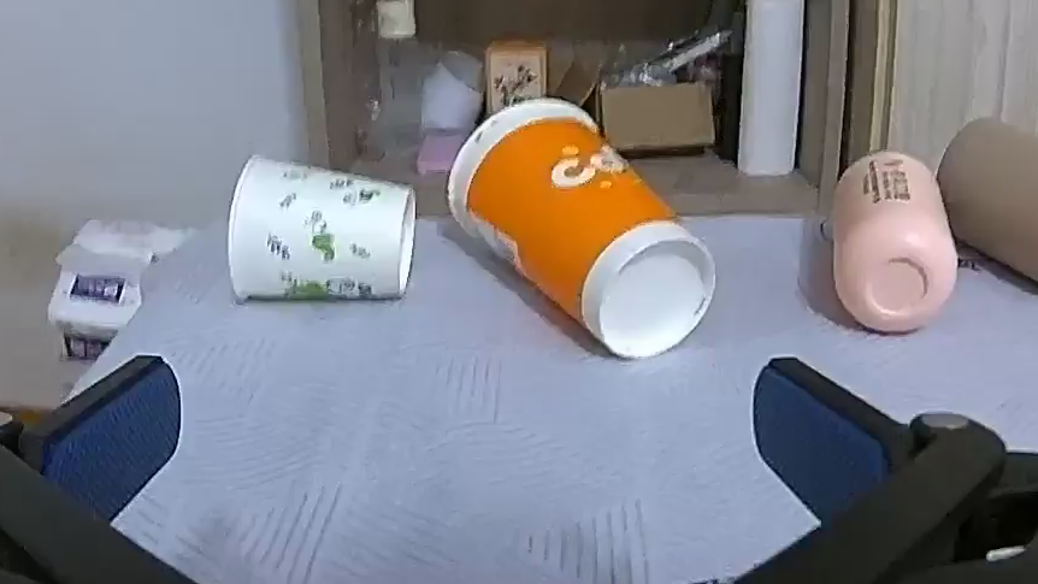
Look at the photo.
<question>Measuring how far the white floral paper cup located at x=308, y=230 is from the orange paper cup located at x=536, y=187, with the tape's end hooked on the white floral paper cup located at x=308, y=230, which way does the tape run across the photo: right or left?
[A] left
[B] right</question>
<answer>[B]</answer>
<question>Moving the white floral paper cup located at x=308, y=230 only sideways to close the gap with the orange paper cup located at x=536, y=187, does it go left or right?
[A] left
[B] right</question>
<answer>[B]</answer>
